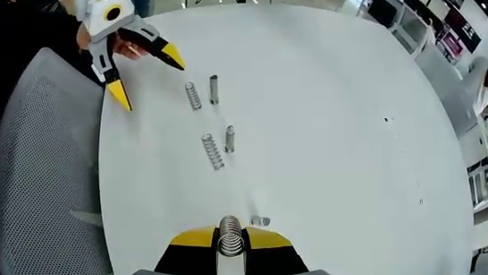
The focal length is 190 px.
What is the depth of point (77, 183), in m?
0.236
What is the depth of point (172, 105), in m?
0.313
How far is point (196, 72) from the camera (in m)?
0.349
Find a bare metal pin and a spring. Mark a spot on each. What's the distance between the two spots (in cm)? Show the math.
Bare metal pin: at (214, 91), depth ≈ 28.4 cm
Spring: at (210, 147), depth ≈ 28.1 cm
Offset in the image plane ≈ 8.6 cm
Depth offset = 28.4 − 28.1 = 0.3 cm
Straight-line distance = √(offset in the image plane² + depth offset²) = √(8.6² + 0.3²) = 8.6 cm
